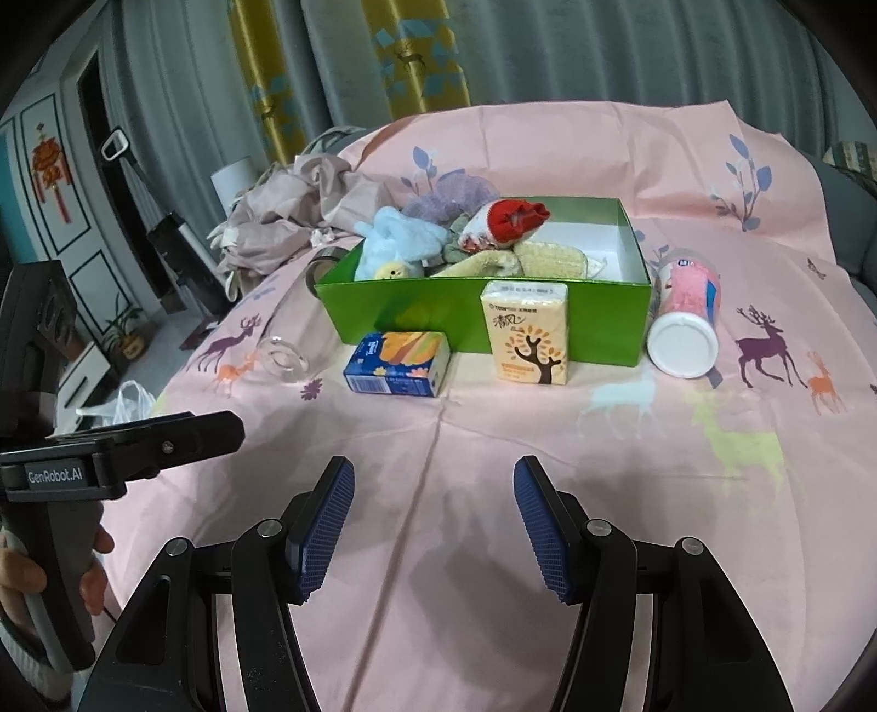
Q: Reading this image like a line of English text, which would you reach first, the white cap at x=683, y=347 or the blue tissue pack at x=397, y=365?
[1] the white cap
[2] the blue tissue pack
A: 2
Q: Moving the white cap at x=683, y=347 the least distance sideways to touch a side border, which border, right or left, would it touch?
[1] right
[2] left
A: 1
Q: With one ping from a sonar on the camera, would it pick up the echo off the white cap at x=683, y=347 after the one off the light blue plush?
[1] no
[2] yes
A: 1
